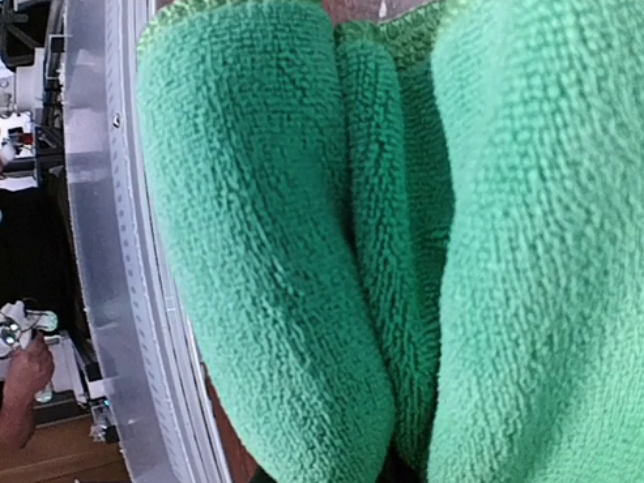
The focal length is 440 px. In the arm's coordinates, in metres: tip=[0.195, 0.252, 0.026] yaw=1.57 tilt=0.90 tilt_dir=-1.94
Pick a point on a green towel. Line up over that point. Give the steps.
Green towel: at (517, 223)
Spot straight below the gripper: (396, 418)
Gap right in the picture ~ 0.042 m
Gap up in the picture ~ 0.058 m
Picture right, in the arm's axes = (cos(yaw), sin(yaw)) = (cos(1.57), sin(1.57)) = (0.001, 1.000)
Picture up, in the arm's axes = (-sin(yaw), cos(yaw)) = (-1.000, 0.001)
Move = gap right * picture right + gap up * picture up = 0.042 * (0.001, 1.000) + 0.058 * (-1.000, 0.001) = (-0.058, 0.042) m
New position = tip + move = (0.195, 0.252) + (-0.058, 0.042) = (0.137, 0.294) m
Length of the move = sqrt((-0.058)**2 + 0.042**2) = 0.072 m
Already lined up (within 0.02 m)? 0.072 >= 0.02, so no
